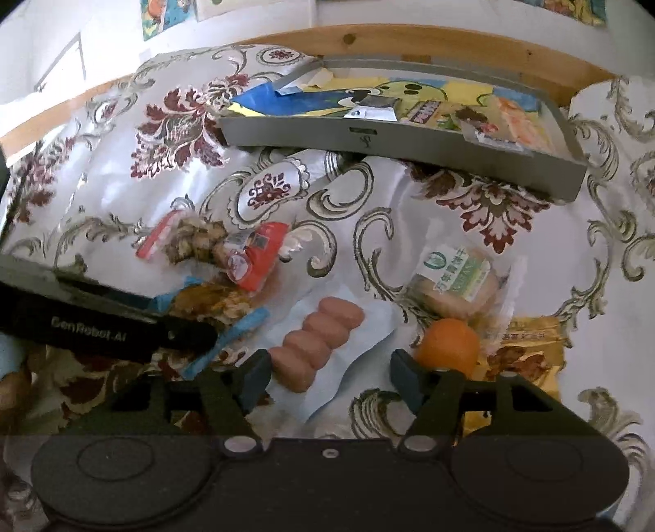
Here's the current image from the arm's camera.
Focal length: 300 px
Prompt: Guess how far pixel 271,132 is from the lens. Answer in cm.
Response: 26.8

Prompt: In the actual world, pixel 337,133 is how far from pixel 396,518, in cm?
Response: 26.0

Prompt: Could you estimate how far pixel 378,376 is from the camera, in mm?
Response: 154

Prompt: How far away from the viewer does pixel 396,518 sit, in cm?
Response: 3.7

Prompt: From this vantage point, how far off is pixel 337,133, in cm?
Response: 23.9

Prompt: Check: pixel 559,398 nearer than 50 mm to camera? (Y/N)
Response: N

